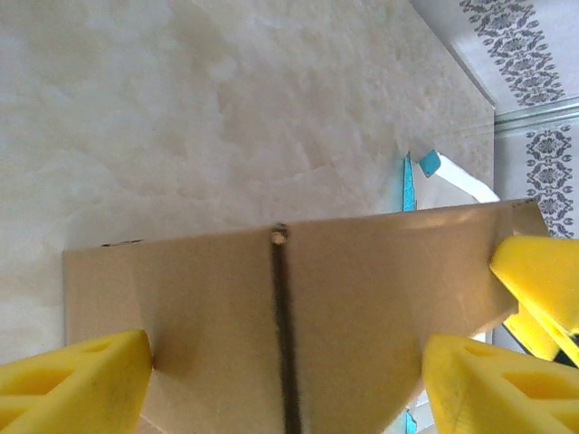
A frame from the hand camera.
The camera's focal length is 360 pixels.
(1) Relative to the TCP, is the brown cardboard box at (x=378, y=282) off to the right?
Solution: yes
(2) In the wrist cam view, is the brown cardboard box up or down from where the gripper points, and by how much? Reply in plain English.
Solution: To bring the jaws onto the brown cardboard box vertically in the wrist view, the gripper should travel 0.021 metres up.
